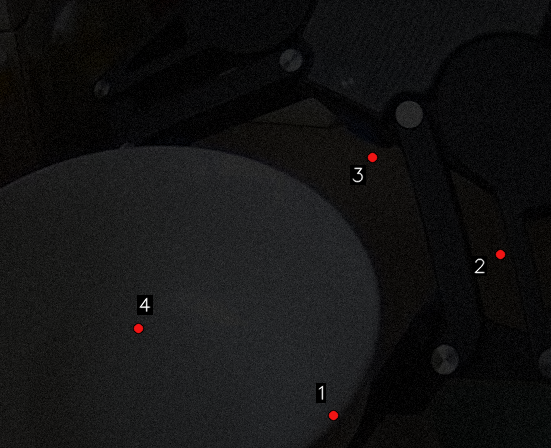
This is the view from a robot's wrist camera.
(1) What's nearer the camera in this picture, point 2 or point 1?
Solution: Point 1
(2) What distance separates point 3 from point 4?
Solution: 11.5 inches
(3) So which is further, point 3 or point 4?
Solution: Point 3
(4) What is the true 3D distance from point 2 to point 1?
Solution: 10.7 inches
